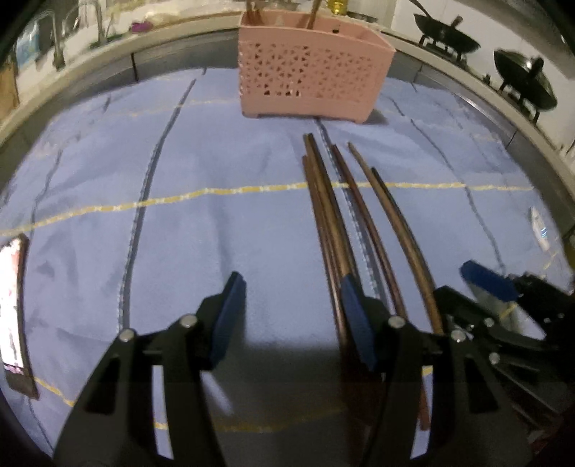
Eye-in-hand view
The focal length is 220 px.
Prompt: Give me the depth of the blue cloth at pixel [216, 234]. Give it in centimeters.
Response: around 13.5 cm

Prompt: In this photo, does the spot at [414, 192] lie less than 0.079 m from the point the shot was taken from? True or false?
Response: false

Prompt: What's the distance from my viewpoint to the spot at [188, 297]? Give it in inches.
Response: around 4.4 in

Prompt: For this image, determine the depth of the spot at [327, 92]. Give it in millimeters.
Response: around 198 mm

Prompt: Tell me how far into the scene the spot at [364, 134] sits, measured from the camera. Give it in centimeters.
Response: around 22.0 cm

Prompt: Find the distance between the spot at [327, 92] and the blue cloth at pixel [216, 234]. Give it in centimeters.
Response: around 17.9 cm

